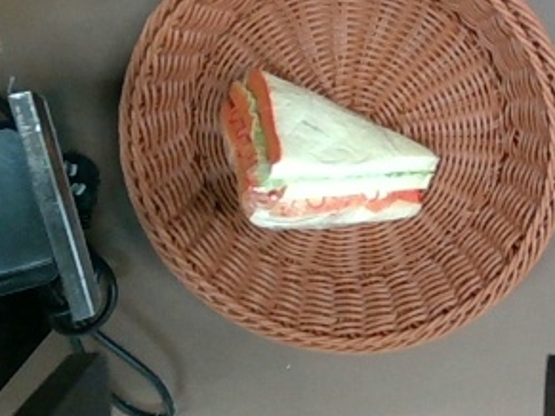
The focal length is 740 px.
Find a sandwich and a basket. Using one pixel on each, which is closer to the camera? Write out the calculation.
Sandwich: pixel (317, 166), depth ≈ 41.7 cm
Basket: pixel (369, 12), depth ≈ 49.3 cm
Comparison: 41.7 < 49.3
Closer: sandwich
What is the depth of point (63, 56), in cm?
51.9
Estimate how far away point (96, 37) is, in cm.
51.5
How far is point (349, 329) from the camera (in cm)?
52.3
